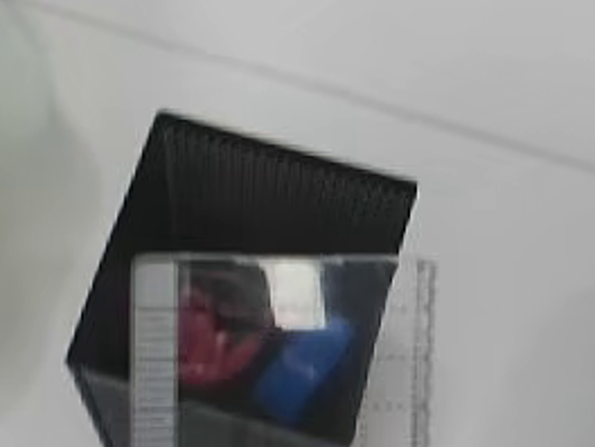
**Range to the point at column 152, row 109? Reply in plain English.**
414 mm from the camera.

**The point at column 465, row 445 is less than 160 mm from camera, true? Reply YES or NO.**
NO

**Estimate how far from the lens the point at column 48, row 301 is. Reply in plain English.**
About 382 mm.

